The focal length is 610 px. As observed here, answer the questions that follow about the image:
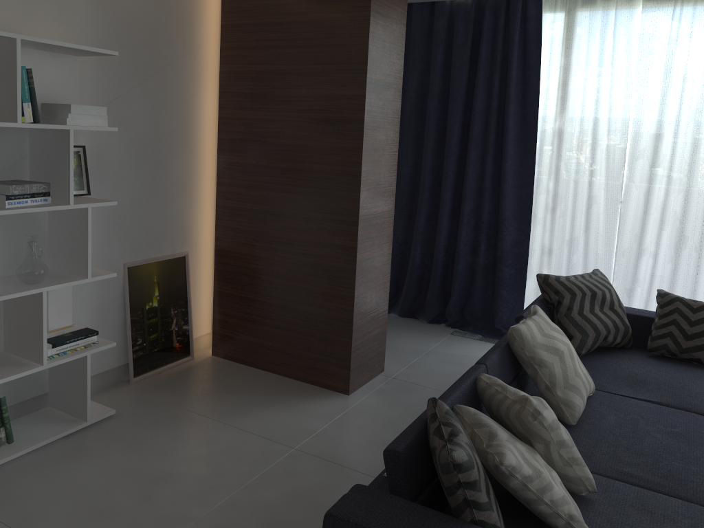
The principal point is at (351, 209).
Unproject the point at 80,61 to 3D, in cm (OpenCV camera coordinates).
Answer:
(-137, -75, 307)

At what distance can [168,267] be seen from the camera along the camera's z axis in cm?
373

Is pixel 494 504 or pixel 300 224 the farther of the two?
pixel 300 224

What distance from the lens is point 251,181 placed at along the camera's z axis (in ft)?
12.2

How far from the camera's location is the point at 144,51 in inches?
134

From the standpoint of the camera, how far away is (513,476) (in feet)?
5.57

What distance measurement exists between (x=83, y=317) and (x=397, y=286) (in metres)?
2.62

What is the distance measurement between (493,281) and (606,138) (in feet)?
4.43

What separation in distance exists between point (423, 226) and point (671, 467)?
2.83 meters

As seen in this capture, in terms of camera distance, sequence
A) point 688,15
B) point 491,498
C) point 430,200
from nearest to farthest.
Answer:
1. point 491,498
2. point 688,15
3. point 430,200

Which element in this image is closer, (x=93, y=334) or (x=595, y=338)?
(x=93, y=334)

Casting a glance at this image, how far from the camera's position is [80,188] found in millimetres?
3095

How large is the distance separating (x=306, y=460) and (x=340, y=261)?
1093mm

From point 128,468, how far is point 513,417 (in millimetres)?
1678

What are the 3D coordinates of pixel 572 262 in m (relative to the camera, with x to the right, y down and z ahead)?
(1.62, 0.39, 4.46)

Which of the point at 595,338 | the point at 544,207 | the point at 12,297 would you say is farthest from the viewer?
the point at 544,207

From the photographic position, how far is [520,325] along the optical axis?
2.68 meters

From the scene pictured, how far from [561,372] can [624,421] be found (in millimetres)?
347

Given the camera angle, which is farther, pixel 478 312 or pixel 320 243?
pixel 478 312

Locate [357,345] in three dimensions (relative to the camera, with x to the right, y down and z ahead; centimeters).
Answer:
(3, 79, 352)

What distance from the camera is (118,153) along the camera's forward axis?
10.9ft

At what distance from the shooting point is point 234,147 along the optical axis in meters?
3.76

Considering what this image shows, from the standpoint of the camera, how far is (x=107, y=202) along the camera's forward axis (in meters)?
2.92
